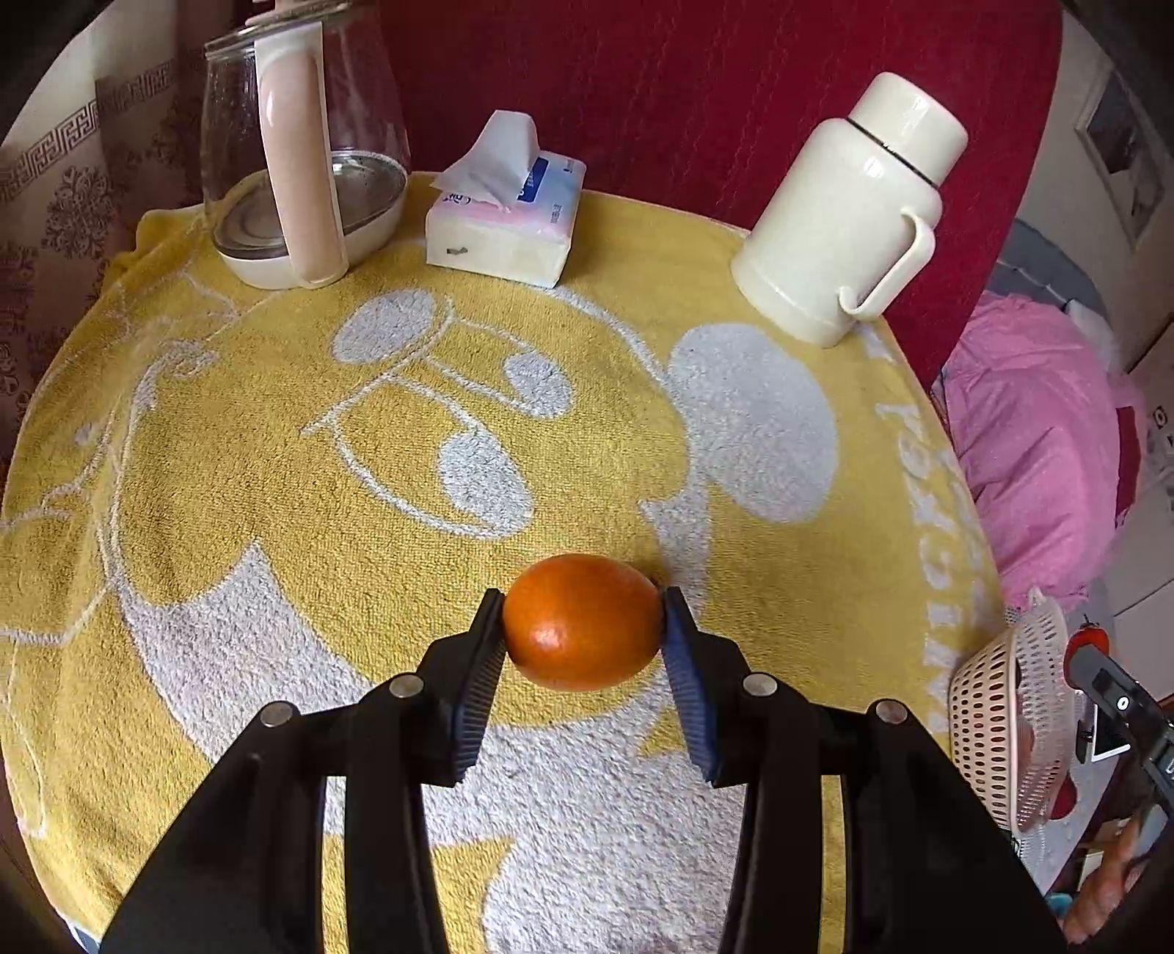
If a depth cutoff kept only the closer of the tissue pack and the orange fruit near column 580, row 617, would the tissue pack be kept? no
Assuming identical actual sizes, which would cover fewer pixels: the tissue pack or the orange fruit near column 580, row 617? the tissue pack
